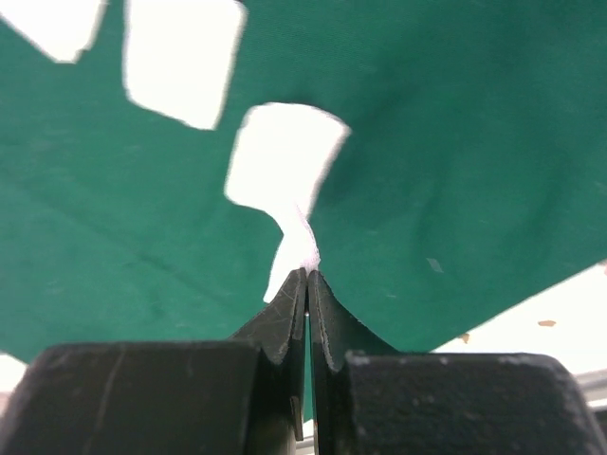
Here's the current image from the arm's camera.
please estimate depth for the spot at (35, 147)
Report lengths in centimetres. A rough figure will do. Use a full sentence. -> The distance between the lens and the spot at (35, 147) is 25 centimetres.
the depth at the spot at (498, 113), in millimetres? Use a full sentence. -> The spot at (498, 113) appears at a camera distance of 174 millimetres.
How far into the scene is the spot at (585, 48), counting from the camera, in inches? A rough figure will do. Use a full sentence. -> Looking through the camera, the spot at (585, 48) is about 6 inches away.
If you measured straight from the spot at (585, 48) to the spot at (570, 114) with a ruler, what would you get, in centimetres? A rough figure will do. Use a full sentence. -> The direct distance between the spot at (585, 48) and the spot at (570, 114) works out to 3 centimetres.
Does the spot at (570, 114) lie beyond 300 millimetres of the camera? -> No
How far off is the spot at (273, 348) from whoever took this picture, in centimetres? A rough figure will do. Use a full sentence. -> Seen from the camera, the spot at (273, 348) lies at a depth of 7 centimetres.
